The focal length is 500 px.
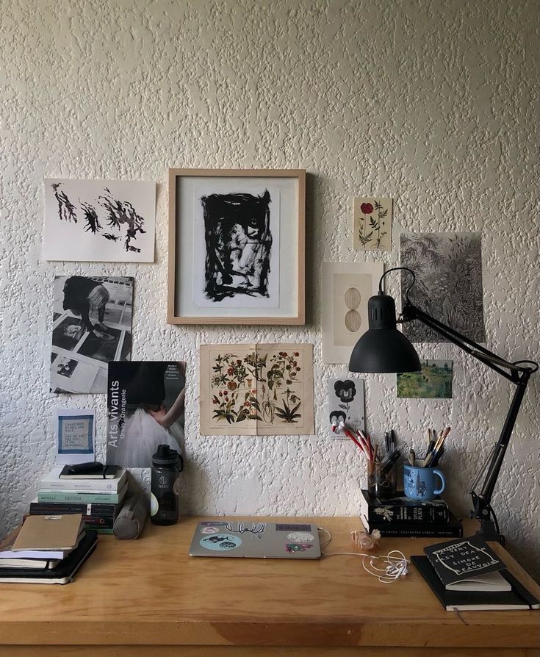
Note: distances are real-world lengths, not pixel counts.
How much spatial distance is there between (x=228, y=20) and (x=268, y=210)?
49 cm

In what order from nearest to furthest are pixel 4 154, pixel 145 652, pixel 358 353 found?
pixel 145 652 → pixel 358 353 → pixel 4 154

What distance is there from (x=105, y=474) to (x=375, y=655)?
0.69 m

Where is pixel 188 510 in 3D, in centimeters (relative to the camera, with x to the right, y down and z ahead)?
(-21, 46, 126)

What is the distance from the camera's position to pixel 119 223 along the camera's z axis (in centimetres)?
125

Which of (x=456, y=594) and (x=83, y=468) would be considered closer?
(x=456, y=594)

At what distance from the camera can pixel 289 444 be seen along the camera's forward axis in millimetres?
1265

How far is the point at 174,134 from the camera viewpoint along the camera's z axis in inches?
49.4

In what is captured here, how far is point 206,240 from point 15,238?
0.48m

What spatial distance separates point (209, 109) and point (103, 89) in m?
0.27

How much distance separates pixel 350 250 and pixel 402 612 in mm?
801

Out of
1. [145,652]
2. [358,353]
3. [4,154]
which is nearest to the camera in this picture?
[145,652]

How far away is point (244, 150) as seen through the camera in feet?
4.13

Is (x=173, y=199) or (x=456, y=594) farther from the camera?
(x=173, y=199)

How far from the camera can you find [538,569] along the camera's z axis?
126 cm

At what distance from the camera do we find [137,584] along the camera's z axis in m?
0.93

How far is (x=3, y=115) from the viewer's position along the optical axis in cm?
125

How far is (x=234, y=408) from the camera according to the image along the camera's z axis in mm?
1265

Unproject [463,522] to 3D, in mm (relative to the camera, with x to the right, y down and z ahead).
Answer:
(479, 480, 1232)

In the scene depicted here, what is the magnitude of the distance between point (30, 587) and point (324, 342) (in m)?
0.81

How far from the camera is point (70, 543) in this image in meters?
0.97

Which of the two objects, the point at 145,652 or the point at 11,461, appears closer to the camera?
the point at 145,652

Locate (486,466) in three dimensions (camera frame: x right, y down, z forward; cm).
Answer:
(55, 35, 126)
